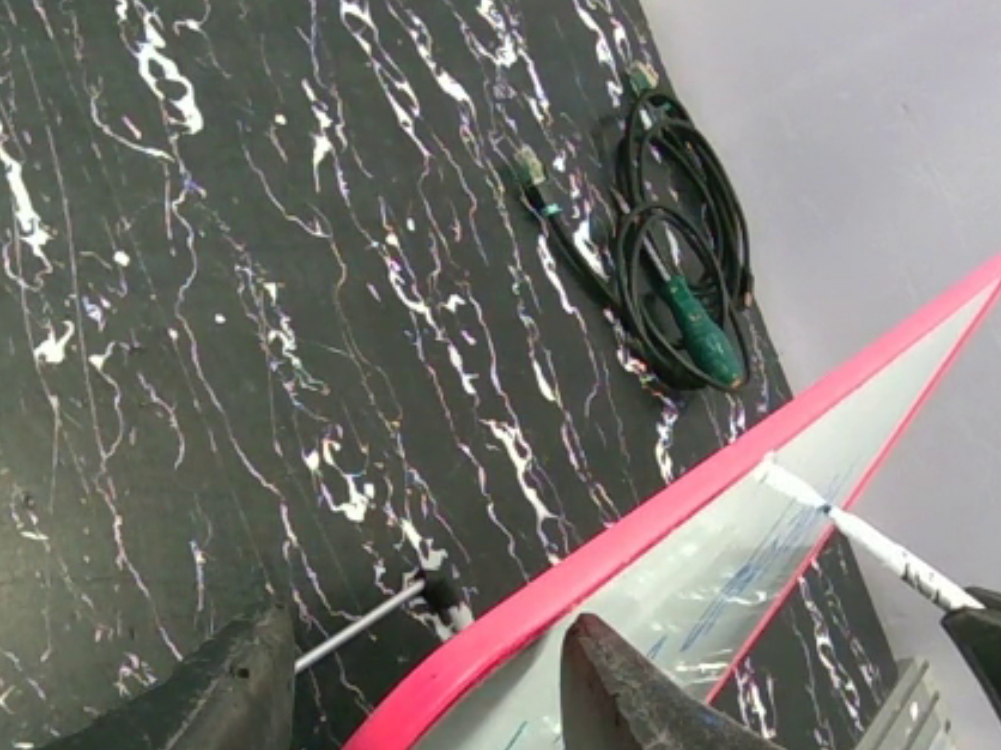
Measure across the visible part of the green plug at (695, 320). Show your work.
True size ≈ 8.6 cm
Opposite edges: (674, 276), (728, 386)
Size in the image = √((728 − 674)² + (386 − 276)²) = 123 px
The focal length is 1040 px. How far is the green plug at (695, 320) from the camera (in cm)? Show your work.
Distance from the camera = focal length × true size ÷ size in the image = 1040 × 8.6 ÷ 123 = 72.7 cm
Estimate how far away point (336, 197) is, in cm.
52.4
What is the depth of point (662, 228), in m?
0.777
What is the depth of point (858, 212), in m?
0.842
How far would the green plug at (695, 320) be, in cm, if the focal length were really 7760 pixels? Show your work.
Distance from the camera = focal length × true size ÷ size in the image = 7760 × 8.6 ÷ 123 = 542.6 cm
